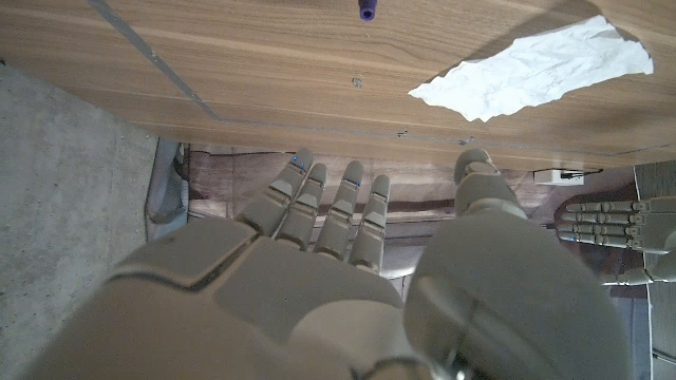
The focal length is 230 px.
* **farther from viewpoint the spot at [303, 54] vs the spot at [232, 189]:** The spot at [232, 189].
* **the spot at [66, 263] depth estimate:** 43.5cm.
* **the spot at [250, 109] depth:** 45.1cm.
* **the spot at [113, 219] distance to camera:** 53.9cm.
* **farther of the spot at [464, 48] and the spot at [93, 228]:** The spot at [93, 228].
